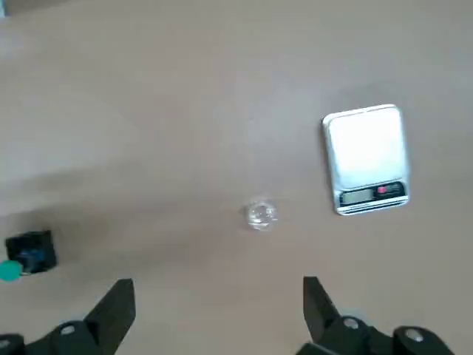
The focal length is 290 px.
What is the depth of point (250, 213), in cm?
58.3
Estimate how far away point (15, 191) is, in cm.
57.3
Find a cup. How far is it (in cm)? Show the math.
Position in the image: (261, 214)
Edge pixels: (246, 215), (276, 215)
Apparent size = 276 - 246 = 30 px
Actual size ≈ 6.2 cm
Depth = focal length · actual size / apparent size = 290 · 6.2 / 30 = 59.9 cm
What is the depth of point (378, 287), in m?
0.599
